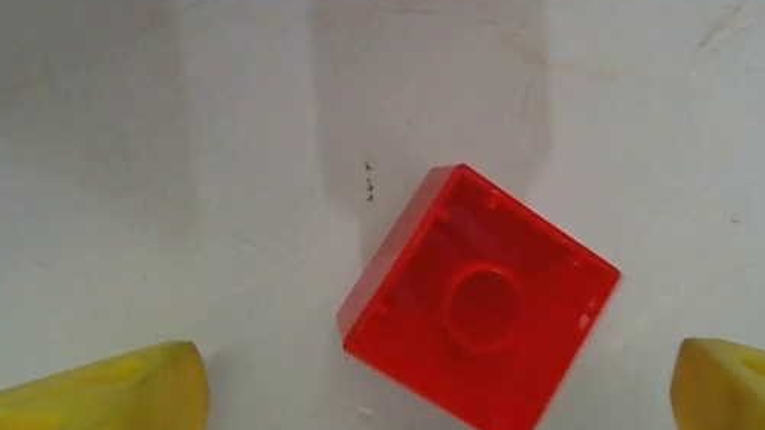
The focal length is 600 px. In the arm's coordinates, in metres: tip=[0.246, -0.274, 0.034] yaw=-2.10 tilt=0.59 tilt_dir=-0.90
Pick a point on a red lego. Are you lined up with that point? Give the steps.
Red lego: at (477, 302)
Where the gripper would land: (438, 371)
Gap right in the image ≈ 0.005 m
Gap up in the image ≈ 0.011 m
Image right, in the arm's axes = (cos(yaw), sin(yaw)) = (cos(-2.10), sin(-2.10)) = (-0.505, -0.863)
Image up, in the arm's axes = (-sin(yaw), cos(yaw)) = (0.863, -0.505)
Move = gap right × image right + gap up × image up = 0.005 × (-0.505, -0.863) + 0.011 × (0.863, -0.505) = (0.007, -0.010) m
Goal = tip + move = (0.246, -0.274) + (0.007, -0.010) = (0.253, -0.284) m
Distance to move = √(0.007² + (-0.010)²) = 0.012 m
Lined up (within 0.02 m)? 0.012 < 0.02, so yes
